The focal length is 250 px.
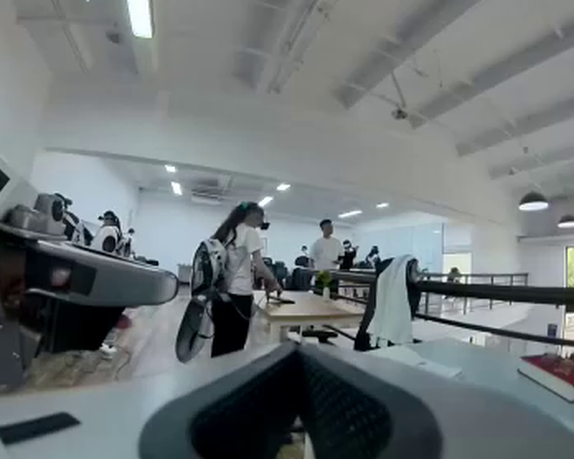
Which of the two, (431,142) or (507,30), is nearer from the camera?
(507,30)

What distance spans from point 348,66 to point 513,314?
6384mm

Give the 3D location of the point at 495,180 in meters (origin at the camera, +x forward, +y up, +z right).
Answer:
(4.831, 1.179, 5.027)

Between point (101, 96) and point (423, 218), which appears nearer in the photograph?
point (101, 96)

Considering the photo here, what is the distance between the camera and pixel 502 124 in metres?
3.464

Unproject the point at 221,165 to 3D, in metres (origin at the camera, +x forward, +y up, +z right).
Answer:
(3.089, 0.803, -0.833)

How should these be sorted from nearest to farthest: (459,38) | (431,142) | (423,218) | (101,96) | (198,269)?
1. (198,269)
2. (459,38)
3. (101,96)
4. (431,142)
5. (423,218)

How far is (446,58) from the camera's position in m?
2.551

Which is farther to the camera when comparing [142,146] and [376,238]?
[376,238]

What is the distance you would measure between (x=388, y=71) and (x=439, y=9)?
98.3 cm

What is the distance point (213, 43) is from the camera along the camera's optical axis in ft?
8.149

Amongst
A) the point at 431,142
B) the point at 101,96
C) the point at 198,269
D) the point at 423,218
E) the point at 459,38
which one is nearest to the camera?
the point at 198,269

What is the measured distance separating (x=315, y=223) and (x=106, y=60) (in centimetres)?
523.7

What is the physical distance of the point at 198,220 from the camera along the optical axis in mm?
5841

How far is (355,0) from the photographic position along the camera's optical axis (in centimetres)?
195.7

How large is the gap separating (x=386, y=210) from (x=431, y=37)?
3.839 m

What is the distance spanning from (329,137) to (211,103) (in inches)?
70.28

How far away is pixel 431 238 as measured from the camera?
5.288m

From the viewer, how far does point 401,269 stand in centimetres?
129.9

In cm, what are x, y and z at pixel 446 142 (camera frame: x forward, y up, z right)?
(442.2, 180.5, 327.5)

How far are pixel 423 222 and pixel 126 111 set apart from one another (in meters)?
6.072

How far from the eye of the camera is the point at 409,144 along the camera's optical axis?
419.7 centimetres

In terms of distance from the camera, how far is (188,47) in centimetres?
252.4
